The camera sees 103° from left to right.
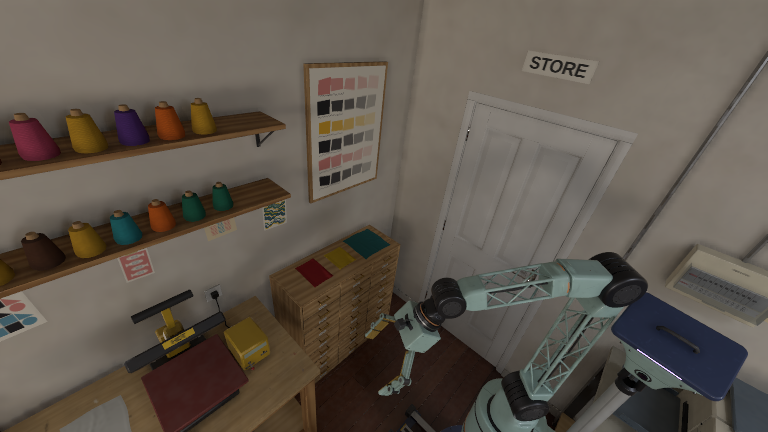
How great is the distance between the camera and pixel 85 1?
0.91 m

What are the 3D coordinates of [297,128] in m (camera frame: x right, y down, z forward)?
(-0.464, -0.470, 1.643)

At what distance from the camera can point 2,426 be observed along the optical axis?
124.8 centimetres

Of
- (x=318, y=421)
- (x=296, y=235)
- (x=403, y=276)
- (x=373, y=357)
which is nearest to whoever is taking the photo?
(x=296, y=235)

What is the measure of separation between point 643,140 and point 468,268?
54.11 inches

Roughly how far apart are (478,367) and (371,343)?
92.4 cm

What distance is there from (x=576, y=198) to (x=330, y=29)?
5.229ft

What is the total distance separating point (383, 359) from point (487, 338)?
0.88 metres

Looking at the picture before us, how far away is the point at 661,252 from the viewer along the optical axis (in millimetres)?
1521

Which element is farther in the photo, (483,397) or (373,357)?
(373,357)

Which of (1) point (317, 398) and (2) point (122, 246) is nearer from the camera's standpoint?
(2) point (122, 246)

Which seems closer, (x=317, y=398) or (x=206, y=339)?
(x=206, y=339)

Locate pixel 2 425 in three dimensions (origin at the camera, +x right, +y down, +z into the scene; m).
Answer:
(-1.554, 0.854, 1.246)

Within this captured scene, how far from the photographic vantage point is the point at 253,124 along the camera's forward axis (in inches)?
50.66

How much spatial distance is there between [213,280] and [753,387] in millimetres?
2599

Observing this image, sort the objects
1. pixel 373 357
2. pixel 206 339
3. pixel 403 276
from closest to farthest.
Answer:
pixel 206 339 < pixel 373 357 < pixel 403 276

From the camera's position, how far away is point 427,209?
2.48 meters

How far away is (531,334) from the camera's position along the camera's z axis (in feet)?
7.25

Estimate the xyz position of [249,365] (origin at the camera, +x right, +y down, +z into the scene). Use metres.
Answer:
(-0.654, 0.727, 1.487)

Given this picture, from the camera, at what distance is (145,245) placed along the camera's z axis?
1133 mm

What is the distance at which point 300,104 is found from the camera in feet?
5.22

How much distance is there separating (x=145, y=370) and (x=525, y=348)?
2357 millimetres

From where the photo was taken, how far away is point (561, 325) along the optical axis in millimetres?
2025
